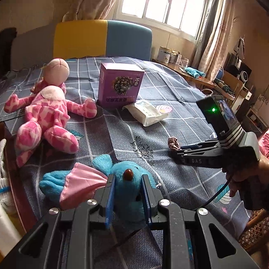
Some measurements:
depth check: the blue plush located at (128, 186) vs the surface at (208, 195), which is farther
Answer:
surface at (208, 195)
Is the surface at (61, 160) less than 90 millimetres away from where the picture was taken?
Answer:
No
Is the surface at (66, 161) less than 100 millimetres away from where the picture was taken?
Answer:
No
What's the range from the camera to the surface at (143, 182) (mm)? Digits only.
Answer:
104
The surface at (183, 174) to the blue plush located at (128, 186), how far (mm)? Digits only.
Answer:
170
